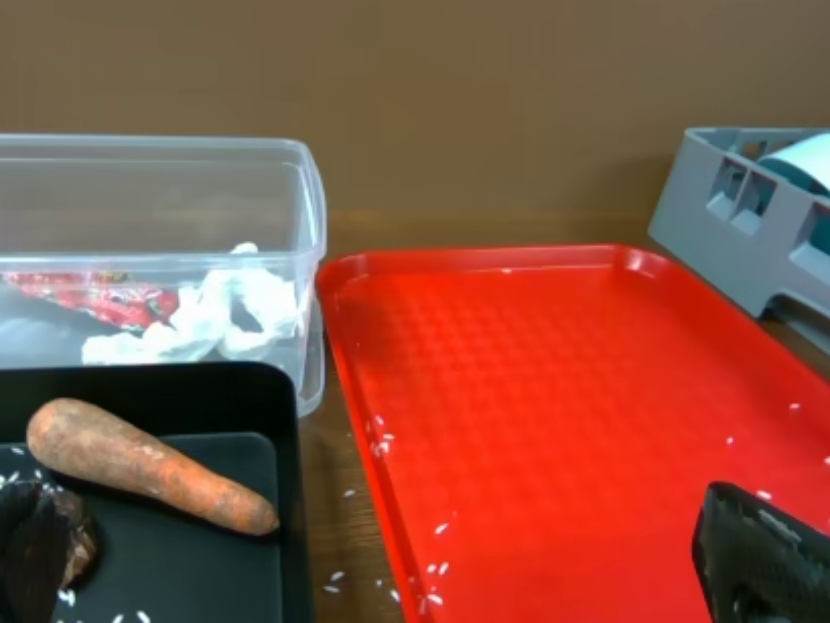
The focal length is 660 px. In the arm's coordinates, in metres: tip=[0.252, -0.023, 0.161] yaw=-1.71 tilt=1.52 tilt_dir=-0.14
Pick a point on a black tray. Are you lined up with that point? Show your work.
Black tray: pixel (262, 577)
Going straight down, the gripper lands: below the image
Error right in the image ≈ -0.038 m
Error up in the image ≈ 0.118 m
Image right, in the arm's axes = (cos(yaw), sin(yaw)) = (cos(-1.71), sin(-1.71)) = (-0.139, -0.990)
Image up, in the arm's axes = (-sin(yaw), cos(yaw)) = (0.990, -0.139)
Move = error right × image right + error up × image up = -0.038 × (-0.139, -0.990) + 0.118 × (0.990, -0.139) = (0.122, 0.021) m
Goal = tip + move = (0.252, -0.023) + (0.122, 0.021) = (0.374, -0.002) m
Length of the move = √(0.122² + 0.021²) = 0.124 m
Lined up (within 0.02 m)? 0.124 ≥ 0.02, so no
